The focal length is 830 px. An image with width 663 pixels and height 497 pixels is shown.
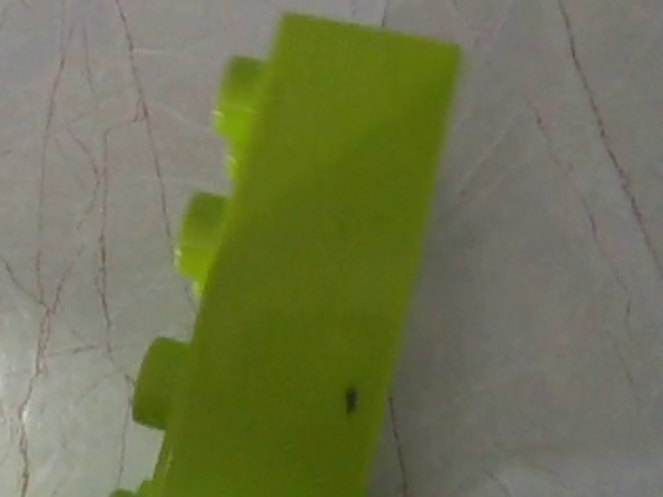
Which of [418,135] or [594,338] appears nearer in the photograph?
[418,135]

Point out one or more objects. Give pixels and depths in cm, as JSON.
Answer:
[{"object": "lime-green lego", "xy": [301, 365], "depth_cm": 8.1}]

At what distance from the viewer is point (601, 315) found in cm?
11.1

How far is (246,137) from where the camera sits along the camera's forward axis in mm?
83

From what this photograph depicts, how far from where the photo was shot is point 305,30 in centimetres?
8.5

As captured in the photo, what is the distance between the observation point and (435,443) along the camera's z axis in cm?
10.7

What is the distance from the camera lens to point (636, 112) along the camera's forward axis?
0.12 m

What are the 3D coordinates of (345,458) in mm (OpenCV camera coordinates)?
(1, 20, 80)

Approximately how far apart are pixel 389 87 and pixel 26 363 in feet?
0.20

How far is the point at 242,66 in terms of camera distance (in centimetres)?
8.6

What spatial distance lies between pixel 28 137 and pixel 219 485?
61 mm

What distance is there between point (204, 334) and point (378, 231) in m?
0.02

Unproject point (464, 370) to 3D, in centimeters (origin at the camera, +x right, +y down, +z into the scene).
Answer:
(1.7, 1.5, 10.9)

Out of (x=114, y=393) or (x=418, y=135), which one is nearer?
(x=418, y=135)

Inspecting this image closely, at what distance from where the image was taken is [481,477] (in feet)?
0.35

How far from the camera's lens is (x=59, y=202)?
11.1 centimetres
